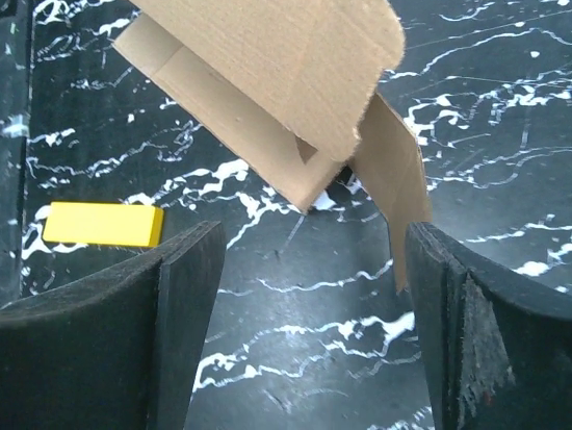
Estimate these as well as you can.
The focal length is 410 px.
Prompt: closer one? the box at <268, 31> / the yellow block
Response: The box is the nearer one.

Prompt: Work out how long the yellow block is.
Response: It comes to about 90 millimeters.

Prompt: If you stretched a string from the yellow block at <73, 222> straight to the box at <268, 31>, how long would it be?
Response: Close to 227 millimeters.

Prompt: Measure the width of the yellow block from the image.
Response: Probably around 29 millimeters.

